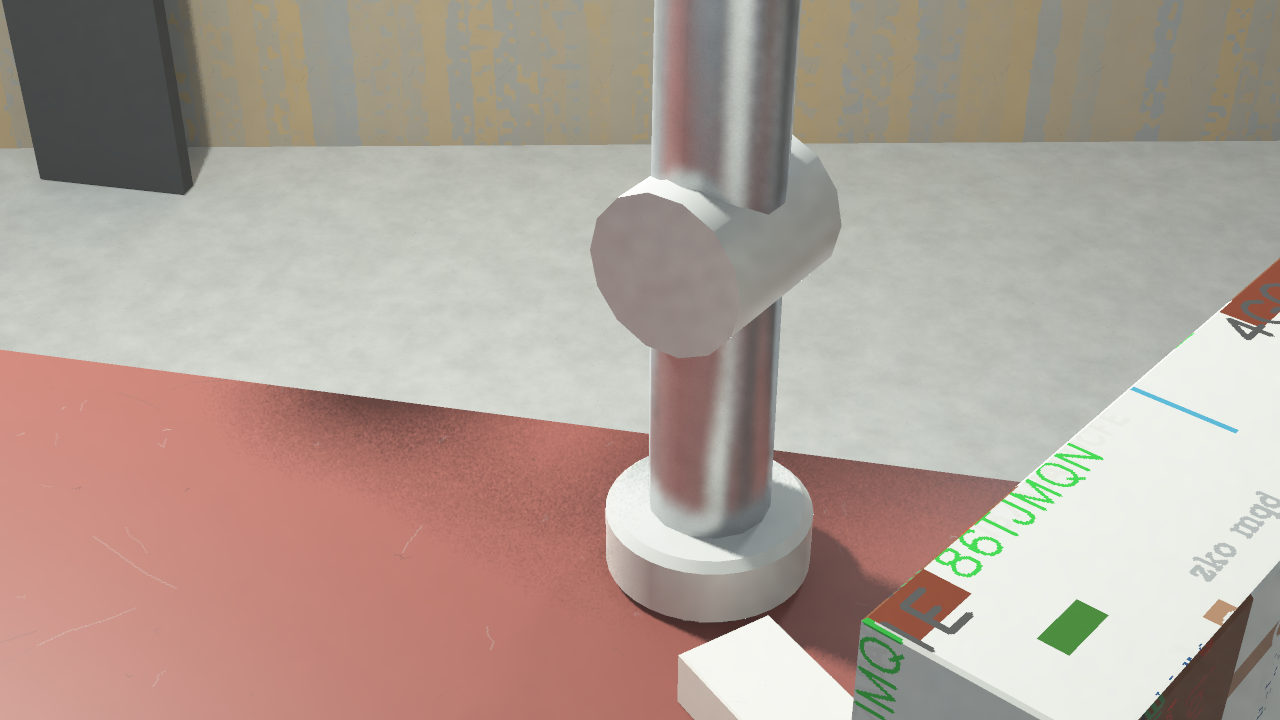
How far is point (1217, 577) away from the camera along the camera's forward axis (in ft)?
1.03

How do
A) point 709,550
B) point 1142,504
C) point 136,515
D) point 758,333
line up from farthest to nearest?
point 136,515 → point 709,550 → point 758,333 → point 1142,504

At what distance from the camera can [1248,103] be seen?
10.605 feet

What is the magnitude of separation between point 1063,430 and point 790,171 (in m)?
1.90

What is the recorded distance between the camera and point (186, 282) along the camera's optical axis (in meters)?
2.83

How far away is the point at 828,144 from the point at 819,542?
8.315 ft

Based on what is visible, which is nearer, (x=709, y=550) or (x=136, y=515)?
(x=709, y=550)

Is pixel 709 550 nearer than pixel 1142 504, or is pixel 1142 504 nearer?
pixel 1142 504

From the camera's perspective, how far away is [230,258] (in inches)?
113.86

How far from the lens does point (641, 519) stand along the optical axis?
29.49 inches

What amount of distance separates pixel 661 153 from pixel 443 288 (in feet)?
7.17

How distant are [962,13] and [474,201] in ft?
3.15

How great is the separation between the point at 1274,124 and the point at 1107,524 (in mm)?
3175

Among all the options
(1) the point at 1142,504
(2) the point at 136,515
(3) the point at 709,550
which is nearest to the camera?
(1) the point at 1142,504

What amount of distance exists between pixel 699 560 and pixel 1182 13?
2693 millimetres

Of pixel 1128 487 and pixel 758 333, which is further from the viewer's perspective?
pixel 758 333

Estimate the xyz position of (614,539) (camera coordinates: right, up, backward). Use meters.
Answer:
(-0.011, -0.079, -0.748)

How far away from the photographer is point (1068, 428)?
2483 mm

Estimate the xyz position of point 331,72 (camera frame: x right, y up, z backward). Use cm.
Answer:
(-57.5, 53.6, -316.6)

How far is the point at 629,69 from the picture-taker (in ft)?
10.41

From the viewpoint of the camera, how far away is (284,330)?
8.864 ft

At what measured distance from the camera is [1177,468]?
0.34m

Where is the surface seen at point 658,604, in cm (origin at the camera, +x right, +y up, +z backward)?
(0.8, -10.7, -74.2)
